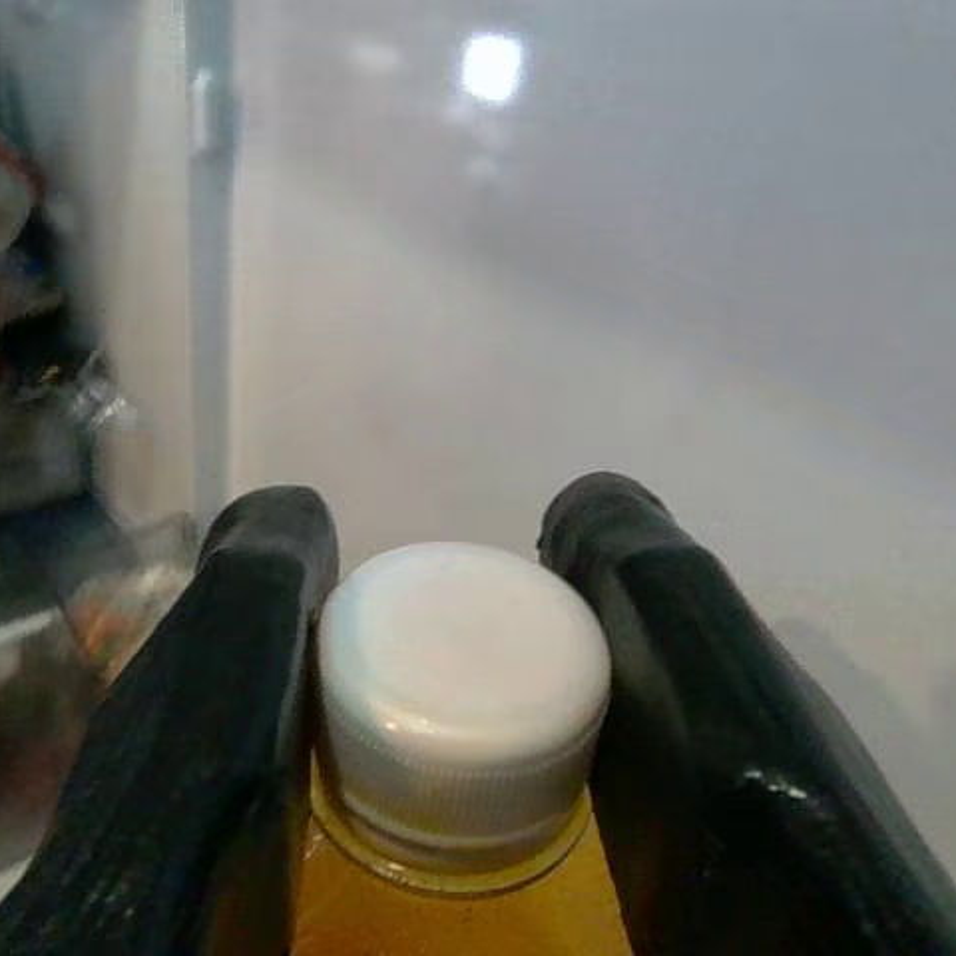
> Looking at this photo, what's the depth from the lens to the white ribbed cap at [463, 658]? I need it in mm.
Looks like 70 mm.
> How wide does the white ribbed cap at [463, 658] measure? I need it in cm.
Around 2.4 cm across.
